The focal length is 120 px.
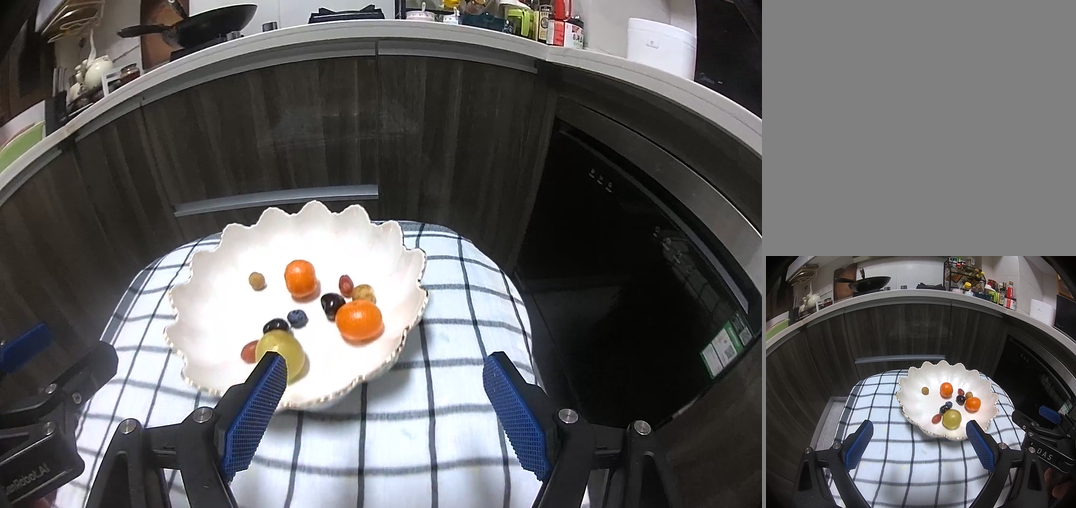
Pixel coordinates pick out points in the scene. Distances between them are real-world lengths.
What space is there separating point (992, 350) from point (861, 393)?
2.652ft

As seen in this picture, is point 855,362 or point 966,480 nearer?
point 966,480

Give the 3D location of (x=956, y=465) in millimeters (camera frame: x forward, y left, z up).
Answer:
(215, -82, -173)

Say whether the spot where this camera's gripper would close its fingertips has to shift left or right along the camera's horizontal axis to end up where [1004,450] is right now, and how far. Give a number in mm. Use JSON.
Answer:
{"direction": "right", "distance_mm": 59}

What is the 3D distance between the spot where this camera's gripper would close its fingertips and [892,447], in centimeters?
16.8

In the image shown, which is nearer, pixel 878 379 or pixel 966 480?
pixel 966 480

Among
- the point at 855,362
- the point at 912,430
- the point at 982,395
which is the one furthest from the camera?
the point at 855,362

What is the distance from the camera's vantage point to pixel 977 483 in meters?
0.174

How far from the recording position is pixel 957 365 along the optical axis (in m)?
0.403

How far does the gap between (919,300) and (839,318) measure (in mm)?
459

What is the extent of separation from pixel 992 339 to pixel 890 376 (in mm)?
668

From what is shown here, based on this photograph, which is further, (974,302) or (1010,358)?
(1010,358)

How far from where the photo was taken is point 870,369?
2.395ft

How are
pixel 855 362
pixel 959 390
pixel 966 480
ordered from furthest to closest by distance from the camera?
pixel 855 362 > pixel 959 390 > pixel 966 480

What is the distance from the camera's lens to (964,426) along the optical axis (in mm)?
284

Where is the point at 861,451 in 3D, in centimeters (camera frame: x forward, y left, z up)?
(7.8, 4.7, -5.1)

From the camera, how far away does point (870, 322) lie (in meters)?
0.533

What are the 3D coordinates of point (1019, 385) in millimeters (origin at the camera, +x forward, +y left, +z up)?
(510, -580, 18)

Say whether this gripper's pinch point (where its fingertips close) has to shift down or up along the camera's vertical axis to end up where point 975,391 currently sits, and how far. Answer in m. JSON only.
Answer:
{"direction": "up", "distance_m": 0.024}

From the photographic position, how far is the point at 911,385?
0.362m

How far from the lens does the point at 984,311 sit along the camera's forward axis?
1.663 ft

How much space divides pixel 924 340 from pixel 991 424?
0.540 meters

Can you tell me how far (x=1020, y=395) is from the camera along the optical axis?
504 millimetres

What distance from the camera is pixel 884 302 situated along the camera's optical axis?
469 mm

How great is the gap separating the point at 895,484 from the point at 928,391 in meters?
0.278

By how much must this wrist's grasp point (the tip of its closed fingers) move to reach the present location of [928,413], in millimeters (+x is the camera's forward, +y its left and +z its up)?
(192, -25, -33)

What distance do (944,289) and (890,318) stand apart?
0.433 m
